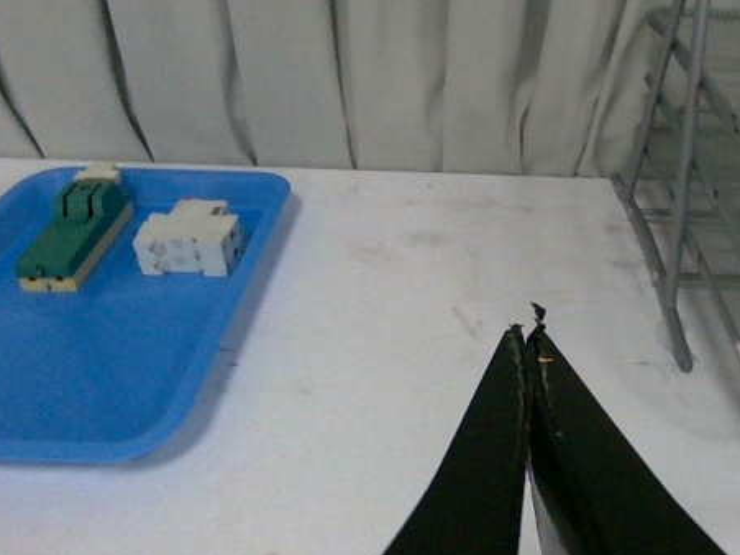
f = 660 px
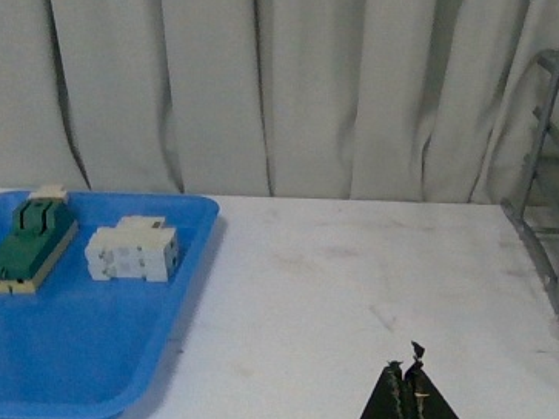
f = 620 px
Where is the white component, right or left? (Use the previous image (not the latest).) left
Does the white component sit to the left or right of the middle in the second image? left
